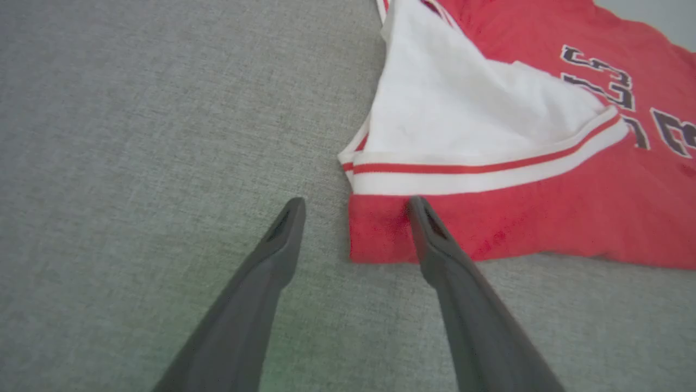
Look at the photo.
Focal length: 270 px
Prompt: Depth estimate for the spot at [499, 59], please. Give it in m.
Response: About 0.170 m.

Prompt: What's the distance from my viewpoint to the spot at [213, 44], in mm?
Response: I'd say 141 mm.

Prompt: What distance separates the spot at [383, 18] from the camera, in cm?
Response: 16.8 cm.

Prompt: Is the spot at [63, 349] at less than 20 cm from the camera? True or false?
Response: true

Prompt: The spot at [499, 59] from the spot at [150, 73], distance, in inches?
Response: They're about 8.0 in apart.

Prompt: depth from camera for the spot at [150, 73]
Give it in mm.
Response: It's roughly 129 mm from the lens.

